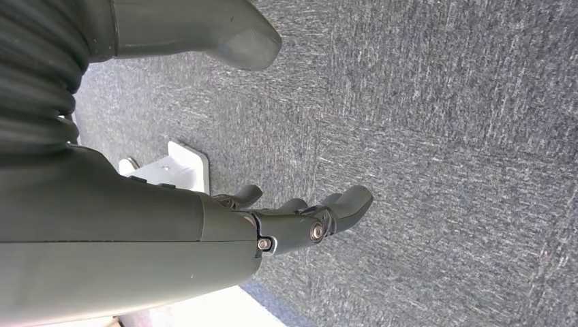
* **shallower of point (572, 174) and point (210, 78):** point (572, 174)
* **point (488, 142) depth (inches):** 16.8
* **point (438, 112) depth (from camera) (inches):** 18.2
